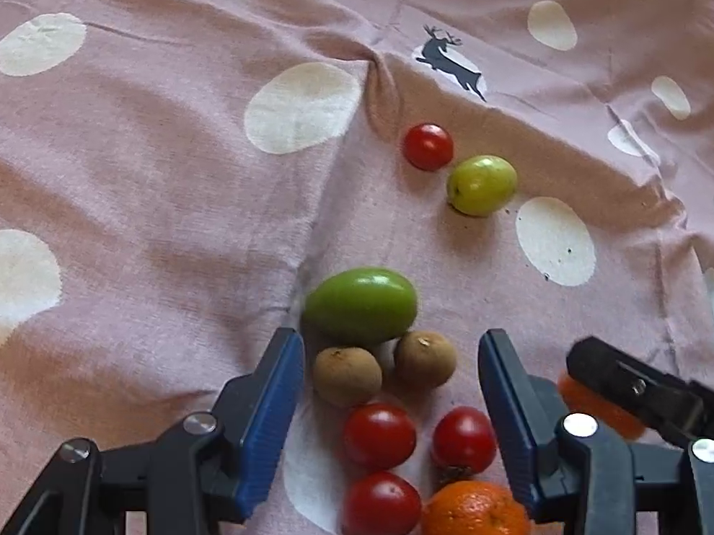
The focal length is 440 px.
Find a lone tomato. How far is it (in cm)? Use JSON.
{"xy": [428, 146], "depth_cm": 25.7}
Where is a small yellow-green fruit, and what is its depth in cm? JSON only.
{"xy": [480, 185], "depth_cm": 24.1}
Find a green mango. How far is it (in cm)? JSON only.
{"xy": [361, 304], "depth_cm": 17.1}
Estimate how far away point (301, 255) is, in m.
0.17
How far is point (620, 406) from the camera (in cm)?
12.3
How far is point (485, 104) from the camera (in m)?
0.28
